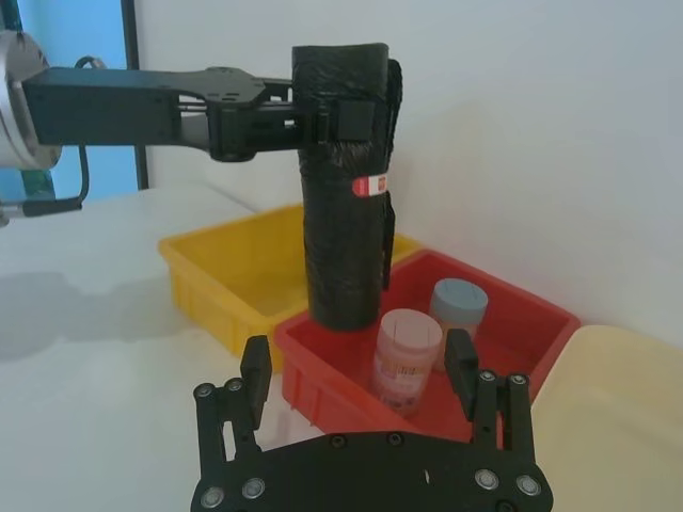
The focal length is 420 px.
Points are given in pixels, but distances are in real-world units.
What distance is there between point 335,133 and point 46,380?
318mm

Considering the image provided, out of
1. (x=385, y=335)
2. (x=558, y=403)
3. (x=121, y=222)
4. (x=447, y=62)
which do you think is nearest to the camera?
(x=385, y=335)

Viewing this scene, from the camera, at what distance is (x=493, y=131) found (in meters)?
0.412

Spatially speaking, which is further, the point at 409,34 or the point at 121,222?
the point at 121,222

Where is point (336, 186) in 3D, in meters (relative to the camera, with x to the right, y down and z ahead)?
(-0.004, -0.036, 0.217)

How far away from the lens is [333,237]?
9.09 inches

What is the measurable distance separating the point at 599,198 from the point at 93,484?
0.455 m

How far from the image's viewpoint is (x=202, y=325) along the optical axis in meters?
0.410

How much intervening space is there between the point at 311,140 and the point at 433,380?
27.0cm

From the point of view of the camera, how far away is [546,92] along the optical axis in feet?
1.225

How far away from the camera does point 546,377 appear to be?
309 mm

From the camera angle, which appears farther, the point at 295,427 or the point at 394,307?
the point at 394,307

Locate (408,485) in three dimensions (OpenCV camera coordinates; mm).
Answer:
(16, 57, 103)

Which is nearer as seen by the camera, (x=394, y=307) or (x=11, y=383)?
(x=11, y=383)

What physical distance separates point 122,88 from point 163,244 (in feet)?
0.792

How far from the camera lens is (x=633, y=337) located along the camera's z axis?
37.0 cm

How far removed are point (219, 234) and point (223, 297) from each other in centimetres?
12.5

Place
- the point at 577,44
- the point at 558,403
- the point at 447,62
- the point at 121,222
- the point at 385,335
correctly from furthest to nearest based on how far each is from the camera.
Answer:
the point at 121,222 → the point at 447,62 → the point at 558,403 → the point at 577,44 → the point at 385,335

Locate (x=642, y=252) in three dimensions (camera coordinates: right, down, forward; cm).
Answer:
(26.1, -0.3, 36.2)

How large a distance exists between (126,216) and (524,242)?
1.692 ft

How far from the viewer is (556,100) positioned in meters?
0.370

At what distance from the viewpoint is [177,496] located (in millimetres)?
276

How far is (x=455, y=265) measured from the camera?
0.456 metres
